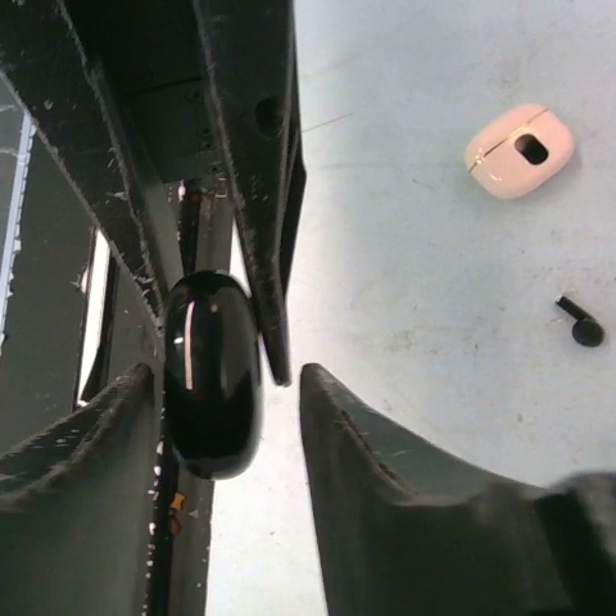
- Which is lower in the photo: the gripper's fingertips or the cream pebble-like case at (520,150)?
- The gripper's fingertips
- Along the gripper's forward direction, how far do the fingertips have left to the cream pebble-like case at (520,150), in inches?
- About 6.9 inches
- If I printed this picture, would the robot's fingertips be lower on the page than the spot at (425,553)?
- No
